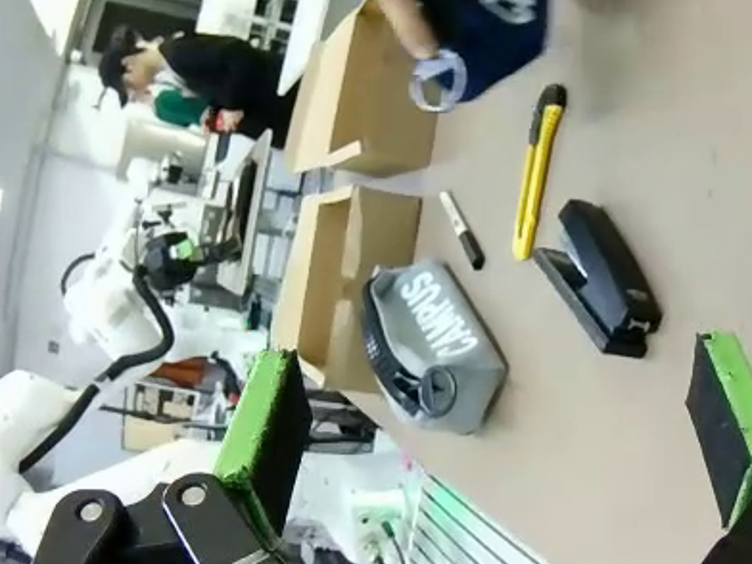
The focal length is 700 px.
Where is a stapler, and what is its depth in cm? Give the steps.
Location: (597, 277)
Opposite edges: (569, 305), (634, 258)
Size in the image = √((634 - 569)² + (305 - 258)²) = 80 px
Physical size ≈ 5.2 cm
Distance = focal length · physical size / size in the image = 700 · 5.2 / 80 = 45.5 cm
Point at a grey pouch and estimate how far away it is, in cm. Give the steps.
Location: (436, 359)
Opposite edges: (379, 378), (478, 320)
Size in the image = √((478 - 379)² + (378 - 320)²) = 115 px
Physical size ≈ 10.1 cm
Distance = focal length · physical size / size in the image = 700 · 10.1 / 115 = 61.5 cm
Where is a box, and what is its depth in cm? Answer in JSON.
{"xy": [353, 229], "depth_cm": 80.3}
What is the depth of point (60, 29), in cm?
514.1
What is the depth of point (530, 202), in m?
0.576
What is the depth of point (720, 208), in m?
0.374
